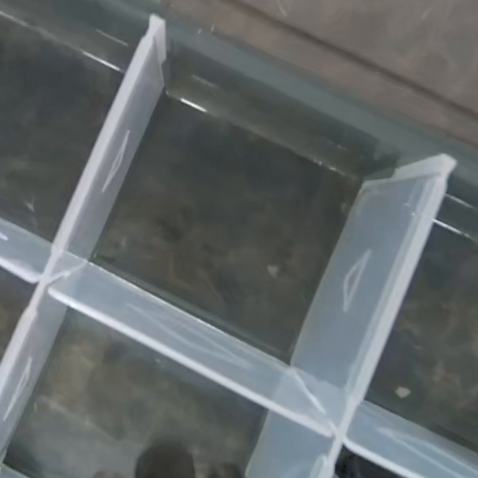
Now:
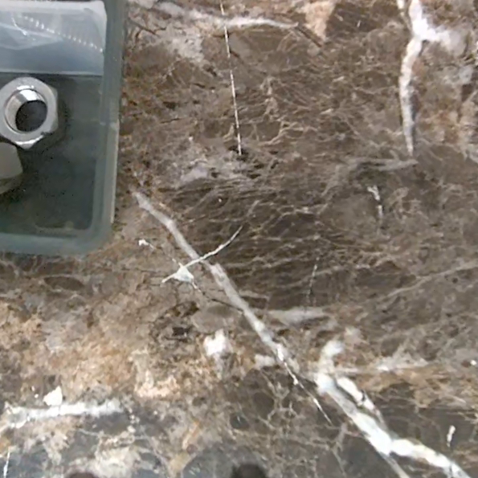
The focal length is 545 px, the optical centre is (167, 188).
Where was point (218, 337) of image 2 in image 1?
out of view
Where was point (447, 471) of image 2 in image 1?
out of view
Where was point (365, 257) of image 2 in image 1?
out of view
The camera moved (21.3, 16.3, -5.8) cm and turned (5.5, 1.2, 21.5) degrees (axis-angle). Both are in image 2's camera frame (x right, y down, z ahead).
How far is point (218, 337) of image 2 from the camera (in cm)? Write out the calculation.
Match in image 1: out of view, so can't triangulate
Depth by eye: about 19.9 cm
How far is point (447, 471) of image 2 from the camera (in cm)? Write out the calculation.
Match in image 1: out of view, so can't triangulate
Depth by eye: about 18.9 cm
